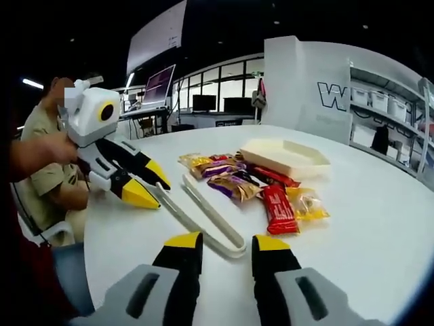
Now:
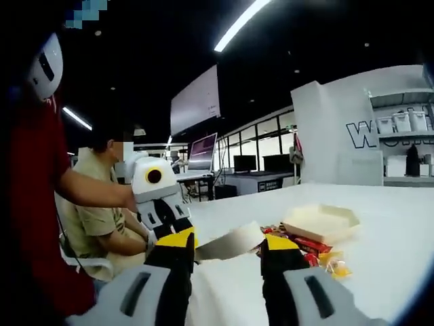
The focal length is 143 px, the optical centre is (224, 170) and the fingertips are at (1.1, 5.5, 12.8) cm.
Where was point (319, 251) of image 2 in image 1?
[285, 184]
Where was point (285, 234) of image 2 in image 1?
[242, 163]
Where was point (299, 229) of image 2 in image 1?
[260, 158]
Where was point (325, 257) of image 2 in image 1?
[294, 192]
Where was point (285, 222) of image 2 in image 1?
[244, 149]
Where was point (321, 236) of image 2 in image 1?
[287, 166]
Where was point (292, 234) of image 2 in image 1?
[251, 163]
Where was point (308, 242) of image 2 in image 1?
[271, 173]
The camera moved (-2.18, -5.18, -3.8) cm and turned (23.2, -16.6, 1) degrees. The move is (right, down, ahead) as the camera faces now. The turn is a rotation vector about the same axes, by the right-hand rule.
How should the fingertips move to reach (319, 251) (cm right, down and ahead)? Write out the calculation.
Match in image 1: (285, 184)
Lens distortion: too large to triangulate
Depth ≈ 18.4 cm
Right of the camera ≈ 16.9 cm
Down from the camera ≈ 14.3 cm
Offset = (right, down, depth) − fingertips = (16.9, 14.3, 18.4) − (1.1, 5.5, 12.8) = (15.8, 8.8, 5.6) cm
Between the fingers? no
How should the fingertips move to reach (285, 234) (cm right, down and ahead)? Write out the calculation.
Match in image 1: (242, 163)
Lens distortion: too large to triangulate
Depth ≈ 28.5 cm
Right of the camera ≈ 13.8 cm
Down from the camera ≈ 14.7 cm
Offset = (right, down, depth) − fingertips = (13.8, 14.7, 28.5) − (1.1, 5.5, 12.8) = (12.7, 9.2, 15.7) cm
Between the fingers? no
